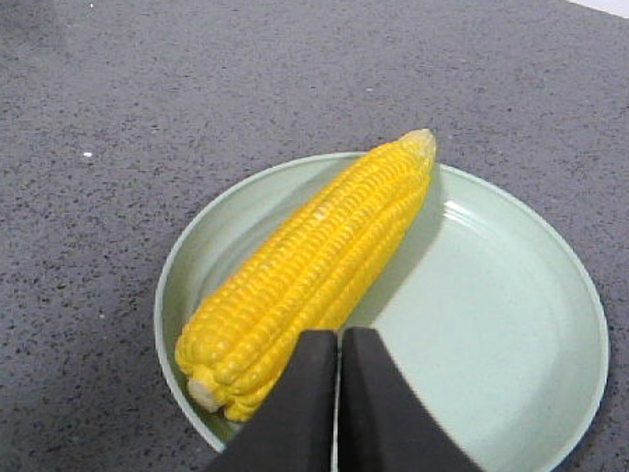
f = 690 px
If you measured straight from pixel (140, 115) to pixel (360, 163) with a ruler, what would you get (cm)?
Looks like 17.4 cm.
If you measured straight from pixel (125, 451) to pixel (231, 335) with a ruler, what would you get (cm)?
Looks like 6.7 cm.
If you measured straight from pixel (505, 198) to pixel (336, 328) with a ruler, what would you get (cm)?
Looks like 12.5 cm.
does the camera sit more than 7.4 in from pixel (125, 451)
yes
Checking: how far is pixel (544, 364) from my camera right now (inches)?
About 12.4 in from the camera.
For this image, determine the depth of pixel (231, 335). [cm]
The depth is 27.1 cm.
